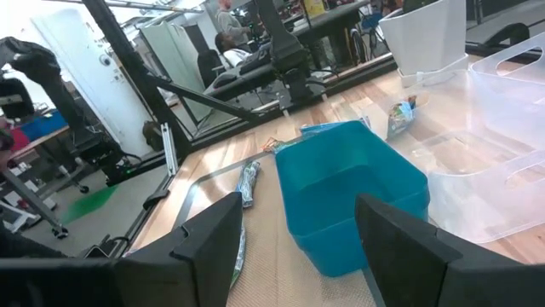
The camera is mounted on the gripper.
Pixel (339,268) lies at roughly 25.6 centimeters from the camera.
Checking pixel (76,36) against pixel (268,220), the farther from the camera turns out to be pixel (76,36).
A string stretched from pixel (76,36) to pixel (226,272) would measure 359.7 centimeters.
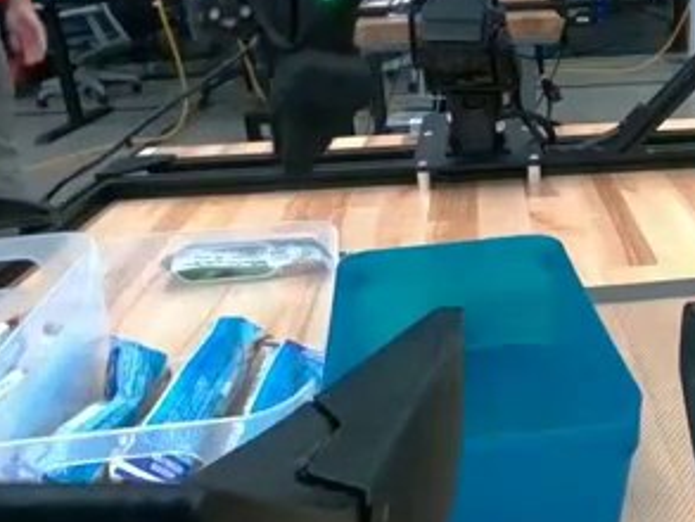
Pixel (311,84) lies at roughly 47.2 centimeters from the camera.
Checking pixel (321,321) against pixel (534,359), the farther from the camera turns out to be pixel (321,321).
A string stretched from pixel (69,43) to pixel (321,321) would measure 432.2 centimeters.
